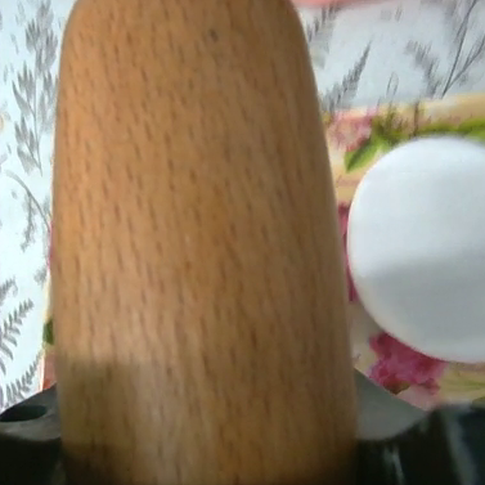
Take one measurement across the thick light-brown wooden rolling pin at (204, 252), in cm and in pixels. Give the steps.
True size ≈ 3.1 cm
Edges: (52, 263), (337, 244)
Apparent size = √((337 - 52)² + (263 - 244)²) = 286 px
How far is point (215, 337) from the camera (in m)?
0.052
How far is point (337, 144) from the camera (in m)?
0.245
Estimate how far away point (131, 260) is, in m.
0.054
